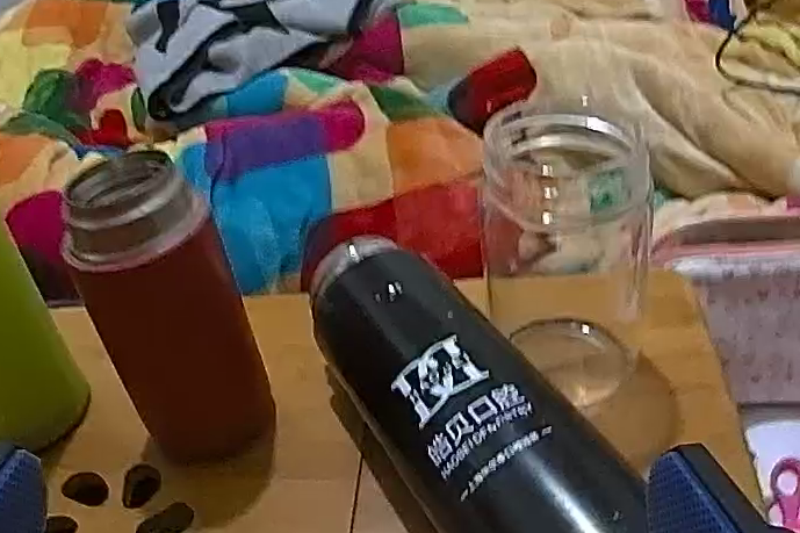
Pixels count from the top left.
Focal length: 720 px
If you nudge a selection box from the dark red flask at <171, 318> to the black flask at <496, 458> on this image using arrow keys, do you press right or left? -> right
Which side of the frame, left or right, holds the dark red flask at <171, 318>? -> left
